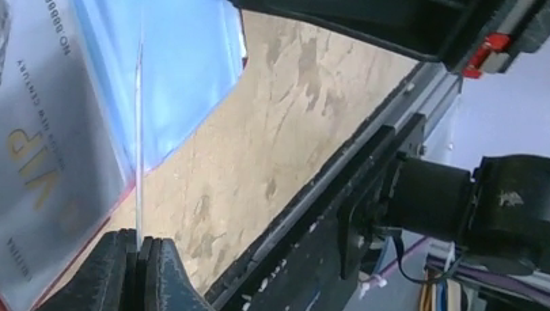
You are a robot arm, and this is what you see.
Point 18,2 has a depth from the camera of 0.14m.
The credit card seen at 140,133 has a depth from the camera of 0.20m.
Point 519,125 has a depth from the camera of 0.77m.
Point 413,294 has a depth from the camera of 0.82m.
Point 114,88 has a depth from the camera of 0.19m.
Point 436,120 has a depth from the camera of 0.69m.
